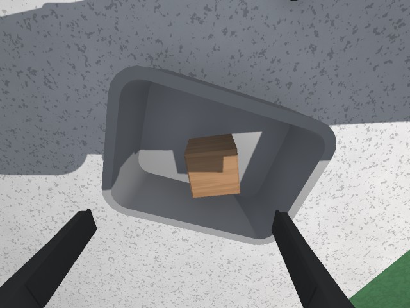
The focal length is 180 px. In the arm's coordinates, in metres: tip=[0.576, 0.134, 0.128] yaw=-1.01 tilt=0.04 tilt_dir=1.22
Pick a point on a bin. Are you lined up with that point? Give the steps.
Bin: at (178, 117)
Where the gripper would land: (193, 167)
Error right in the picture: about -0.017 m
Error up in the picture: about 0.031 m
Picture right, in the arm's axes = (cos(yaw), sin(yaw)) = (cos(-1.01), sin(-1.01)) = (0.532, -0.847)
Picture up, in the arm's axes = (-sin(yaw), cos(yaw)) = (0.847, 0.532)
Move = error right * picture right + error up * picture up = -0.017 * (0.532, -0.847) + 0.031 * (0.847, 0.532) = (0.017, 0.031) m
Goal = tip + move = (0.576, 0.134) + (0.017, 0.031) = (0.593, 0.165) m
Length of the move = sqrt(0.017^2 + 0.031^2) = 0.035 m
Lined up (within 0.02 m)? 0.035 >= 0.02, so no
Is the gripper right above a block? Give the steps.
Block: at (212, 165)
Where the gripper would land: (193, 167)
Error right in the picture: about 0.015 m
Error up in the picture: about 0.001 m
Picture right, in the arm's axes = (cos(yaw), sin(yaw)) = (cos(-1.01), sin(-1.01)) = (0.532, -0.847)
Picture up, in the arm's axes = (-sin(yaw), cos(yaw)) = (0.847, 0.532)
Move = error right * picture right + error up * picture up = 0.015 * (0.532, -0.847) + 0.001 * (0.847, 0.532) = (0.009, -0.012) m
Goal = tip + move = (0.576, 0.134) + (0.009, -0.012) = (0.585, 0.122) m
Length of the move = sqrt(0.009^2 + (-0.012)^2) = 0.015 m
Lined up (within 0.02 m)? 0.015 < 0.02, so yes
